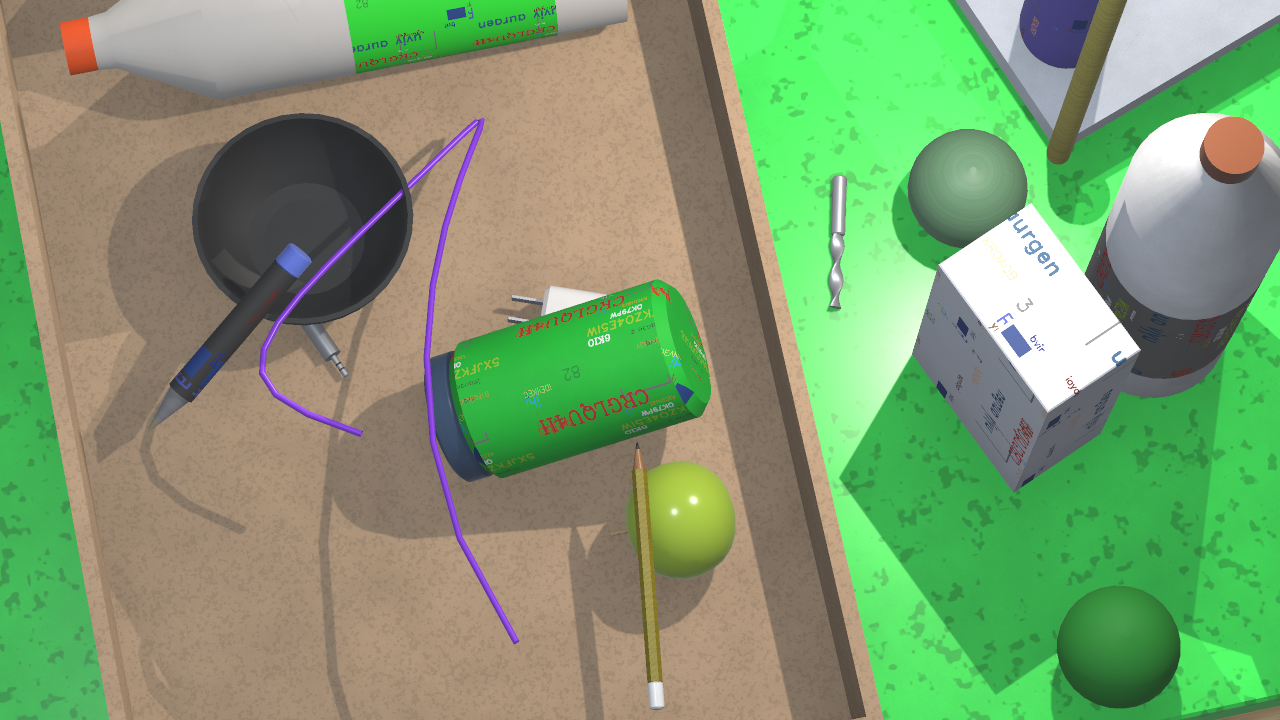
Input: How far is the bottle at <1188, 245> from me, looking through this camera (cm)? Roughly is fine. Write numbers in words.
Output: Two hundred nineteen centimetres
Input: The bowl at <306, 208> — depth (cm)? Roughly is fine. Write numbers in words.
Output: Two hundred forty-three centimetres
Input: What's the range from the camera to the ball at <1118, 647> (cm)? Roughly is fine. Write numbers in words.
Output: Two hundred thirty-two centimetres
